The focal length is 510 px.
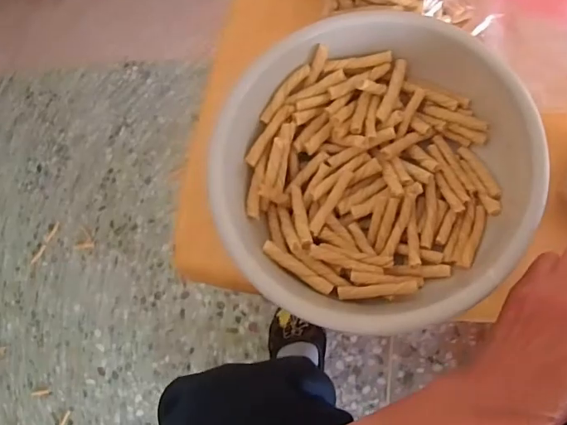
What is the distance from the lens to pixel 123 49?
919 mm

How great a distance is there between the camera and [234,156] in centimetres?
31.1

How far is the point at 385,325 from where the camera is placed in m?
0.258

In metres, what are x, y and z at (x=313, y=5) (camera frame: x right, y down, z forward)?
(0.020, -0.166, 0.387)

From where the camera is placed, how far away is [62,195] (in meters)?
0.876

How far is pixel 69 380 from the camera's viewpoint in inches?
31.16

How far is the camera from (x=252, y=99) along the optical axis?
12.32 inches

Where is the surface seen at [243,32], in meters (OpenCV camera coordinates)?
(-0.036, -0.143, 0.394)

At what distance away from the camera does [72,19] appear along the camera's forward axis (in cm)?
95.6

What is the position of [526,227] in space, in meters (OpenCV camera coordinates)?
(0.128, 0.009, 0.249)

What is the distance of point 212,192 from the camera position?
0.948ft

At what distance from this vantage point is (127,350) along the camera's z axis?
78.9 cm
